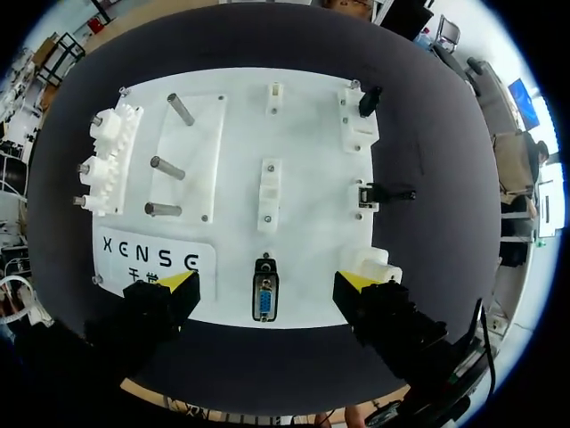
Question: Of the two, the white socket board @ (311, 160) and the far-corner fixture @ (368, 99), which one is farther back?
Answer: It's the white socket board.

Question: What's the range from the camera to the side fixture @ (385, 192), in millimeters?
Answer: 108 mm, roughly.

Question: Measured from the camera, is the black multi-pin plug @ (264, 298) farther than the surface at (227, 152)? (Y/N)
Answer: N

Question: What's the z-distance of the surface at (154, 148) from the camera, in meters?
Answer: 0.15 m or so.

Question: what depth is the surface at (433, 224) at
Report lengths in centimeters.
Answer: 17 cm from the camera.

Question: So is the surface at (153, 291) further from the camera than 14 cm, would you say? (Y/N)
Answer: N

